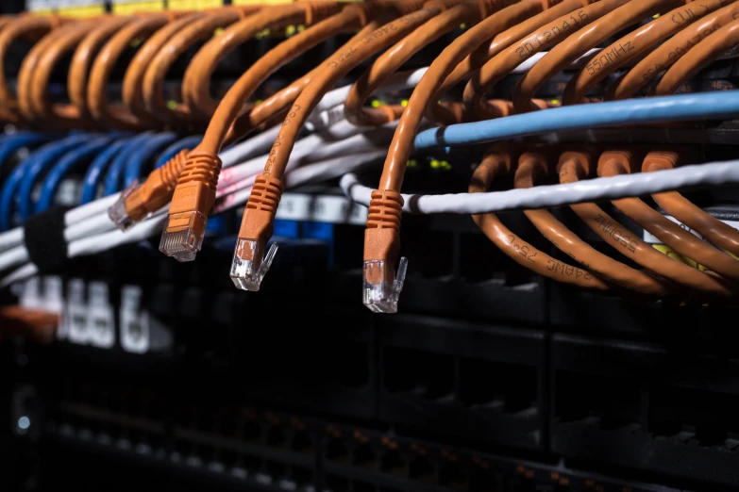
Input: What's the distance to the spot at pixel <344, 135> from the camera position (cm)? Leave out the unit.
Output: 39.0
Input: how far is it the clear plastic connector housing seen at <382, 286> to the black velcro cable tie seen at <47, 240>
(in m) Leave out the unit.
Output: 0.158
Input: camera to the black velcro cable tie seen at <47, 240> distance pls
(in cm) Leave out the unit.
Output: 42.0
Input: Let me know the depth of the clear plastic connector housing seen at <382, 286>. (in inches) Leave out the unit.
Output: 13.0
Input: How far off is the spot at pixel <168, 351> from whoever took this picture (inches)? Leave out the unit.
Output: 18.5
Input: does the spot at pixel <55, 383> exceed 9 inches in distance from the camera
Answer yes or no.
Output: yes
